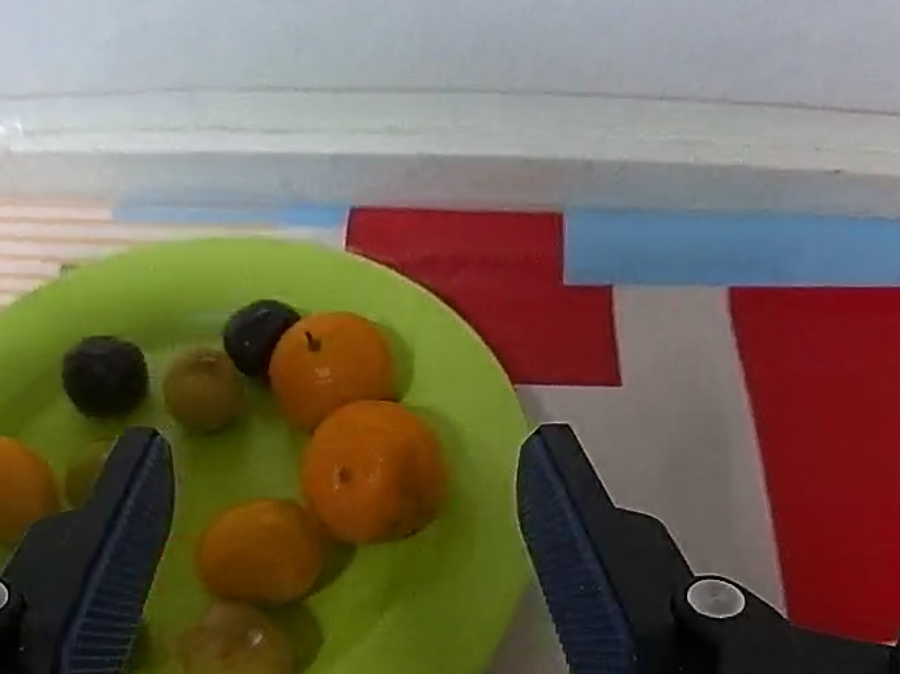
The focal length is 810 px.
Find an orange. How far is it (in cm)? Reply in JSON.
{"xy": [372, 461], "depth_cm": 20.8}
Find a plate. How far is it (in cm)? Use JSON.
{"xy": [409, 621], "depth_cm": 19.5}
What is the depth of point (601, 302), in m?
0.293
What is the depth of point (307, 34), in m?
0.305
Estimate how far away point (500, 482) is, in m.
0.222
